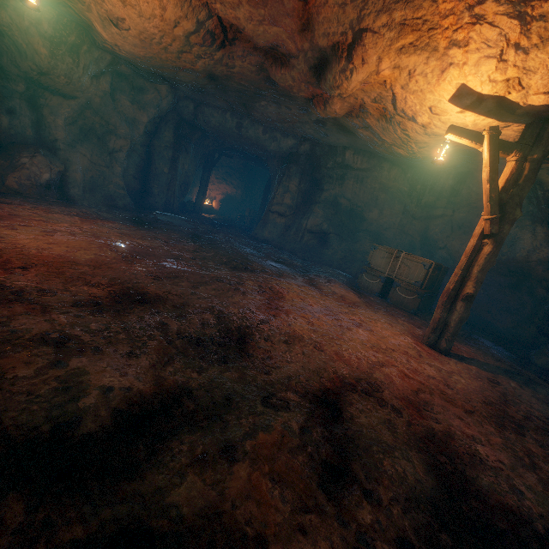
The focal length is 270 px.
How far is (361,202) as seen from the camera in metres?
13.3

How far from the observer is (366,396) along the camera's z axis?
3.36 meters

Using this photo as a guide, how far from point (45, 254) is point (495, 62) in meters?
7.55

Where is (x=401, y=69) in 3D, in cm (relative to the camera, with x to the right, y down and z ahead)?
(244, -394, 526)

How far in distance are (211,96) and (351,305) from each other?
9.86 meters

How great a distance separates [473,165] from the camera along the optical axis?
9391 mm

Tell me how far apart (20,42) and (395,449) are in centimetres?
1223

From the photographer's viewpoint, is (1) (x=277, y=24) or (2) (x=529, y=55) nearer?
(2) (x=529, y=55)

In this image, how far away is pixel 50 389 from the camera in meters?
2.02

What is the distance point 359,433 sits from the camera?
264cm

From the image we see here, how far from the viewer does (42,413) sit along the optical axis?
186 centimetres

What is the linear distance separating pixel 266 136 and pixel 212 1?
7.41m

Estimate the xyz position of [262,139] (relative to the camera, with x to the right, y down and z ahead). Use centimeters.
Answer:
(-55, -637, 1295)

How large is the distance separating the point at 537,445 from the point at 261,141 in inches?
526

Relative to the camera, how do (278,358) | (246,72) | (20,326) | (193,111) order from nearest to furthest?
(20,326) → (278,358) → (246,72) → (193,111)

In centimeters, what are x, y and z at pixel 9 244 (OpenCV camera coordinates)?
(-414, -47, 428)

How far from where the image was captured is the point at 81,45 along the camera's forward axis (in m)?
7.83

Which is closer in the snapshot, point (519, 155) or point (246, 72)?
point (519, 155)

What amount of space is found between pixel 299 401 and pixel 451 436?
6.16ft

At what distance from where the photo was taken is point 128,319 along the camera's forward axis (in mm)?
3273

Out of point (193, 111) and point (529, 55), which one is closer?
point (529, 55)

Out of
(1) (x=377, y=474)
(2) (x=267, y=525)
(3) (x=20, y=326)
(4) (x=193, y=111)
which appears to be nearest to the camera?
(2) (x=267, y=525)

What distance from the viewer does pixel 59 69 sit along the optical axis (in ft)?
25.7
